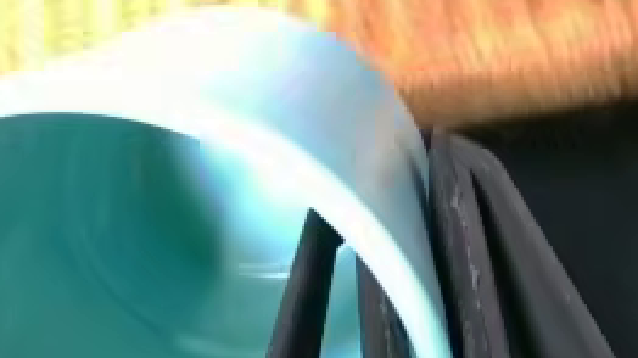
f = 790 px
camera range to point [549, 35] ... 22.3 cm
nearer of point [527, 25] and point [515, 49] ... Point [515, 49]
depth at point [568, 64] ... 22.5 cm
